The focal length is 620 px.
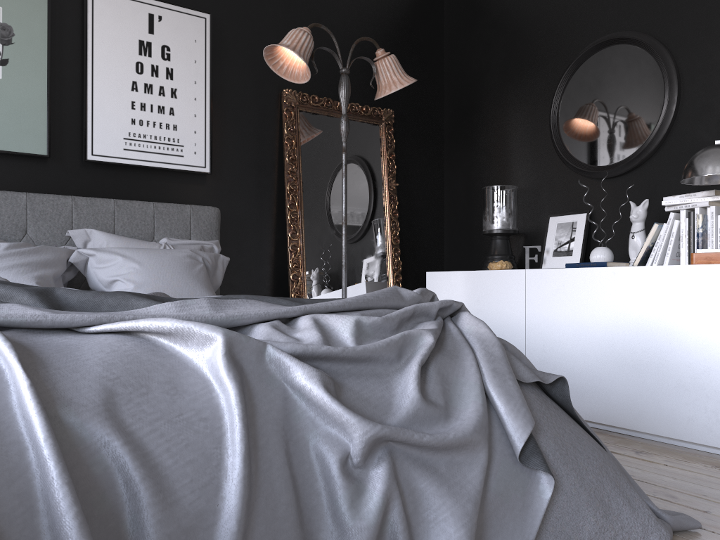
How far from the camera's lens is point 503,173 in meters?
4.80

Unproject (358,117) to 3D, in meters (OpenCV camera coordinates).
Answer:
(-0.01, -1.27, 4.79)

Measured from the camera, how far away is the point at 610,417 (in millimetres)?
3299

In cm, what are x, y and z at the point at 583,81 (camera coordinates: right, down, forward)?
(150, -135, 417)

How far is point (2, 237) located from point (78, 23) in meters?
1.38

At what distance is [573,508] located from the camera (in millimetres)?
1687

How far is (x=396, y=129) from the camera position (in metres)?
5.06

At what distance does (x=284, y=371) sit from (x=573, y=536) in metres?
0.90

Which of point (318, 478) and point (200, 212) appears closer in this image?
point (318, 478)

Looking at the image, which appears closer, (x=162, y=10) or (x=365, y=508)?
(x=365, y=508)

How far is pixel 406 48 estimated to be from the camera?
202 inches

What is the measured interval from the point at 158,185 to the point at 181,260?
85 cm

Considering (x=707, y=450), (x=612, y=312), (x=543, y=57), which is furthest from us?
(x=543, y=57)

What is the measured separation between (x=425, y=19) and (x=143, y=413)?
15.7 feet

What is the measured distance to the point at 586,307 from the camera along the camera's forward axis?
3.43 meters

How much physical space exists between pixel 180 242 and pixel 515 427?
2.74 metres

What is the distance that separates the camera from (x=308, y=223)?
14.7 feet

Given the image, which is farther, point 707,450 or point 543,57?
point 543,57

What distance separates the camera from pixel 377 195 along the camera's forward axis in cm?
486

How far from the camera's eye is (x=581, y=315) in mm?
3448

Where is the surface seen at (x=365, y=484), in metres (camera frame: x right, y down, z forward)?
(0.01, 0.46, 1.41)

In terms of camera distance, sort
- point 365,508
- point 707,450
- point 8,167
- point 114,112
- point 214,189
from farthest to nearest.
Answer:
1. point 214,189
2. point 114,112
3. point 8,167
4. point 707,450
5. point 365,508

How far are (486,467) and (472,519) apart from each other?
0.14 metres
